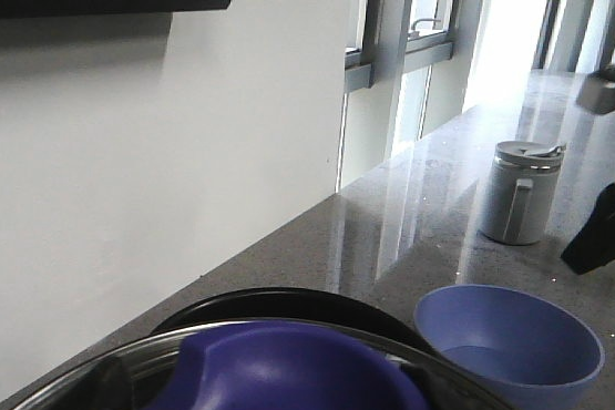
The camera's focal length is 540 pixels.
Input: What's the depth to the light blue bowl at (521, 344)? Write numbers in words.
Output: Fifty-one centimetres.
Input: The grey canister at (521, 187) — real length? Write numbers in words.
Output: Fourteen centimetres.
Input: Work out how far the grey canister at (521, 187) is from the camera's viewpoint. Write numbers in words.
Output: Seventy-one centimetres.
